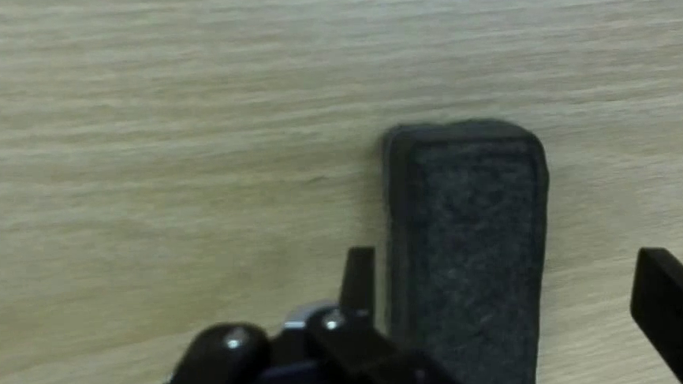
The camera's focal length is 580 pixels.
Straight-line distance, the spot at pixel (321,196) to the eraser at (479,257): 5.7 centimeters.
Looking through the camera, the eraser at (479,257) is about 18.3 centimeters away.
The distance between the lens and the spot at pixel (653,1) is 20.2 centimeters.
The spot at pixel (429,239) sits 18.0 centimeters from the camera.
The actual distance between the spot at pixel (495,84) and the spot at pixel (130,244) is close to 13.3 centimeters.
